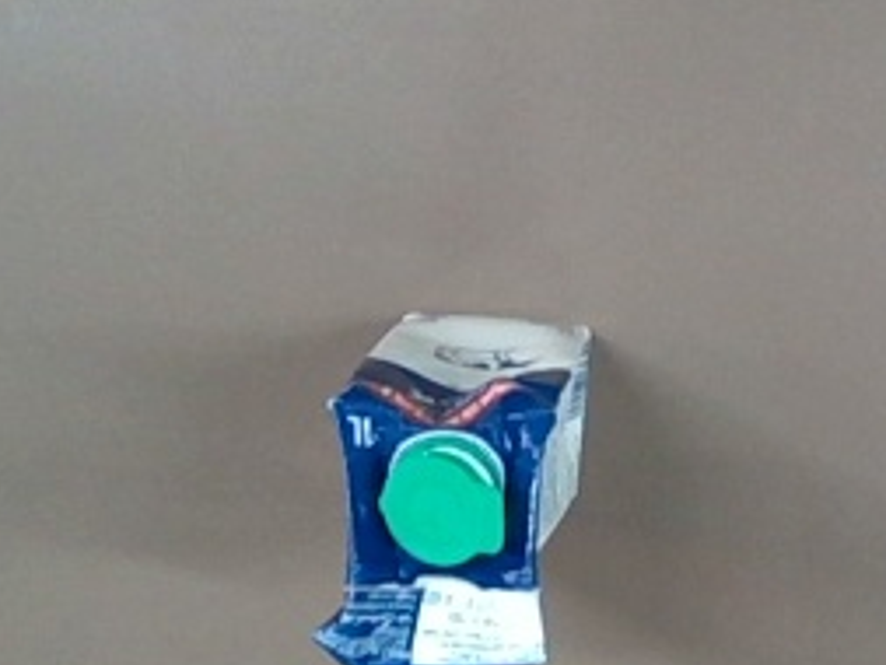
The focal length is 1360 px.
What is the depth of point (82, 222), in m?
0.542
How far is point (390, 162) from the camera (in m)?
0.538
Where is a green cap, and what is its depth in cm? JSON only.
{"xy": [443, 502], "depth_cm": 33.5}
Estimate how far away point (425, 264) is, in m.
0.542
